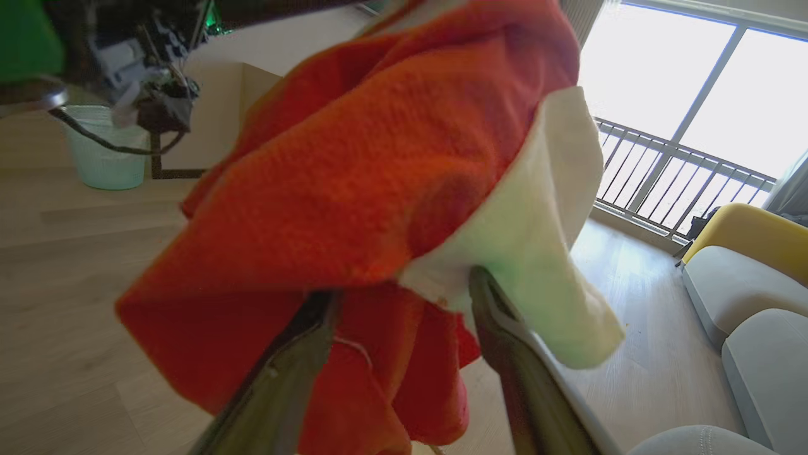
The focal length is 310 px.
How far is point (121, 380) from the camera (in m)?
0.530
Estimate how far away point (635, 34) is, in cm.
272.8
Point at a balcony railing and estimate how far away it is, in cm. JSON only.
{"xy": [666, 184], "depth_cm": 283.7}
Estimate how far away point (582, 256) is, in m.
1.893
